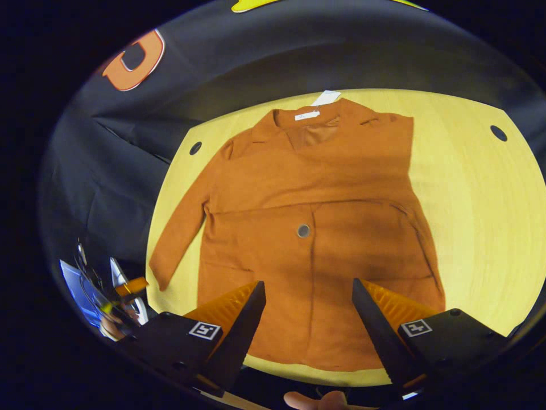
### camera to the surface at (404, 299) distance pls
8.2 cm.

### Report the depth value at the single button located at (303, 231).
26.3 cm.

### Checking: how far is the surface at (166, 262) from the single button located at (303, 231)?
39.7 cm.

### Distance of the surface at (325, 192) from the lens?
26.1 cm.

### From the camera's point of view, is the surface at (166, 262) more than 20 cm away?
Yes.

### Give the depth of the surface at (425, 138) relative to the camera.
23.1 cm.

